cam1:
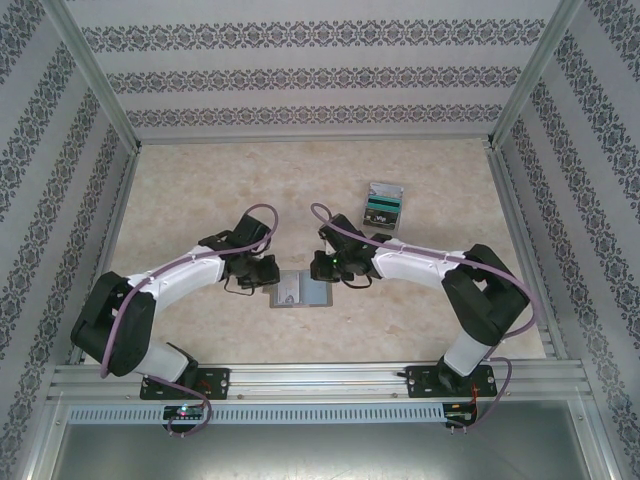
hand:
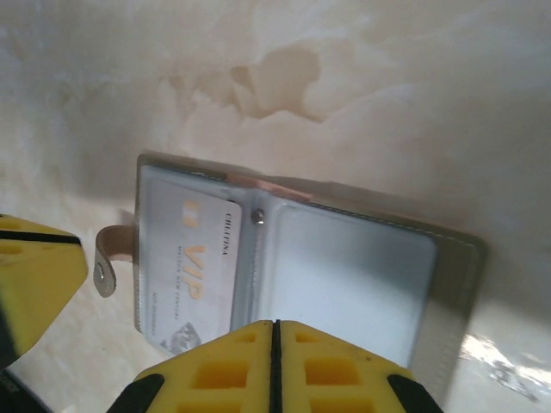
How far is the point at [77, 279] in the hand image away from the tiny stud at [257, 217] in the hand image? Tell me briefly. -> About 7.8 cm.
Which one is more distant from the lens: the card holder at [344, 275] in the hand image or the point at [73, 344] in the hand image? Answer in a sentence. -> It would be the point at [73, 344] in the hand image.
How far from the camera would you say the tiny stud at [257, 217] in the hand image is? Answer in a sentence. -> I'd estimate 13.4 cm.
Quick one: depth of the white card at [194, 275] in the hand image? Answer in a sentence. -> Its depth is about 15.6 cm.
